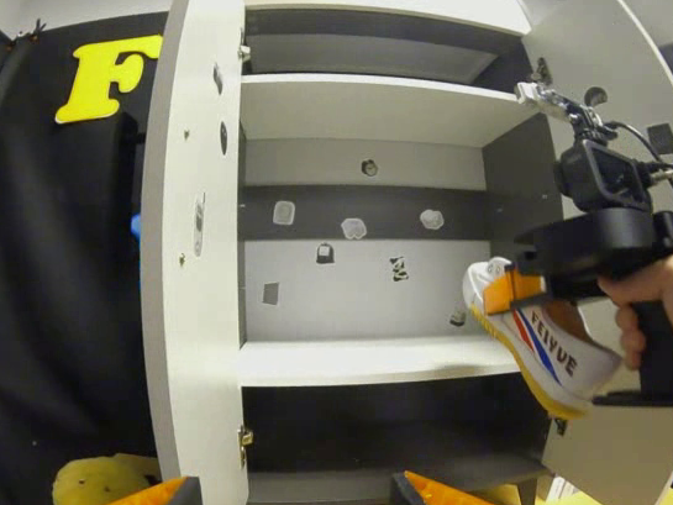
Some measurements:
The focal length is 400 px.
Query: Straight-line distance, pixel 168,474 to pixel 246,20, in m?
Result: Best guess: 0.698 m.
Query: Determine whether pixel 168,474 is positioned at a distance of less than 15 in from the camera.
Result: yes
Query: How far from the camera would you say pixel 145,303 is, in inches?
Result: 8.0 in, roughly.
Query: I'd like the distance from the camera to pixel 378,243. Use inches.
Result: Close to 30.2 in.
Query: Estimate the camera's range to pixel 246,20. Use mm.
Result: Its depth is about 541 mm.
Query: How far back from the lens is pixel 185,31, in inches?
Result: Looks like 9.0 in.
